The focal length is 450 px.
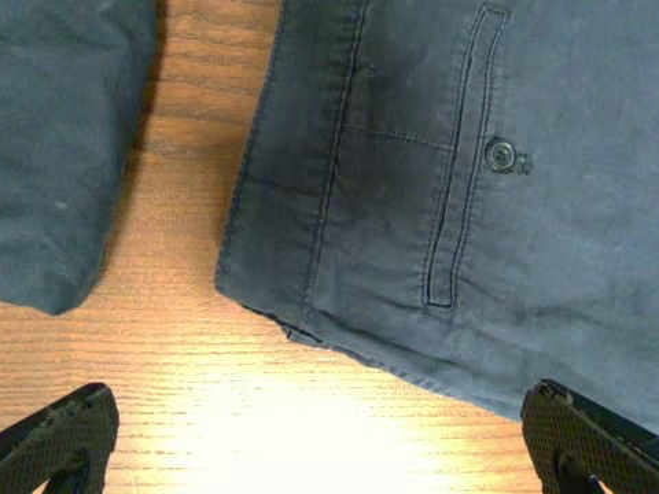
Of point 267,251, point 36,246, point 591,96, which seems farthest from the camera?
point 591,96

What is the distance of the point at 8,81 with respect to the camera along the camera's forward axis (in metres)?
0.172

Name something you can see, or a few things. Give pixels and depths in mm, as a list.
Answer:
- button [501,154]: 206 mm

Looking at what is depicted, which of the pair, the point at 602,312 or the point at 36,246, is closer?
the point at 36,246

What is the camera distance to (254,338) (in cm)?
20.7

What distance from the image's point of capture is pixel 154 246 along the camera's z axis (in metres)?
0.204

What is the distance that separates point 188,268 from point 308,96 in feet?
0.314

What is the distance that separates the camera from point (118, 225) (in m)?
0.203

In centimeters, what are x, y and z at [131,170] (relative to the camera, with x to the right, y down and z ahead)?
(-9.2, -3.5, 20.4)

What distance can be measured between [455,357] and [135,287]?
14.6 centimetres

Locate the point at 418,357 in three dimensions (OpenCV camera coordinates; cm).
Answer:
(3.8, 4.7, 19.2)

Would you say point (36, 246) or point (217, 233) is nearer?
point (36, 246)

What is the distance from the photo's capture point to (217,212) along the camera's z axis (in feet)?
0.682

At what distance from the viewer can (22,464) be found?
6.6 cm

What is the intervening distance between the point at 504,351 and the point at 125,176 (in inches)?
7.45

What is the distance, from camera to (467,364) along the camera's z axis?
0.193 metres

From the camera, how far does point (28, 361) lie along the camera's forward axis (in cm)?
19.6

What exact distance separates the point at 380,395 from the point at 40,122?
0.186 meters
